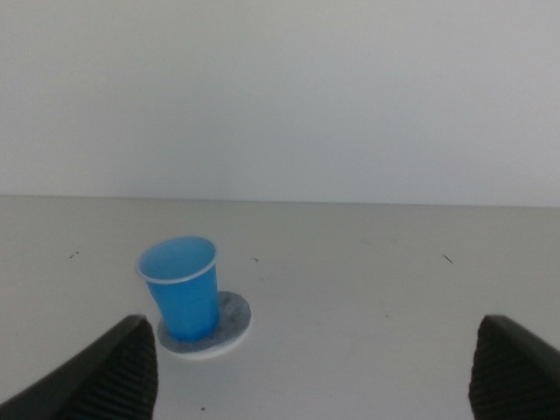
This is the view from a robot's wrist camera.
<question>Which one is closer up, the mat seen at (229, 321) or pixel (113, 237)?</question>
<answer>Pretty sure it's the mat seen at (229, 321).</answer>
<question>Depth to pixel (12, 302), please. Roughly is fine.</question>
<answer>Roughly 560 millimeters.</answer>
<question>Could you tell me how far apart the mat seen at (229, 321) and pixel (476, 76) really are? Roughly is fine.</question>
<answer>Straight line: 363 millimeters.</answer>
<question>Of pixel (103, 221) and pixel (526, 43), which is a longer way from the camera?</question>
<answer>Farther: pixel (103, 221)</answer>
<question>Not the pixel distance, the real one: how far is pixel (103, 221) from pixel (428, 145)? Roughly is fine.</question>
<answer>Somewhere around 427 millimeters.</answer>
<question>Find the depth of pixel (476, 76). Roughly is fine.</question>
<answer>Depth: 564 millimeters.</answer>
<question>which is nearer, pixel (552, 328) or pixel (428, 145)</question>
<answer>Pixel (552, 328) is the nearer one.</answer>
